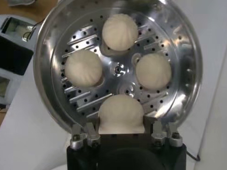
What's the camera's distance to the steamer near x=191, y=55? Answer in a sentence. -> The camera is 11.4 inches from the steamer near x=191, y=55.
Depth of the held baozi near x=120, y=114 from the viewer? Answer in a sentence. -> I'd say 9.1 inches.
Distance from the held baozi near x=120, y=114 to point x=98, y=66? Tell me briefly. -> About 4.3 inches.
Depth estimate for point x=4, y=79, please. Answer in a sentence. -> Point x=4, y=79 sits about 42.4 inches away.
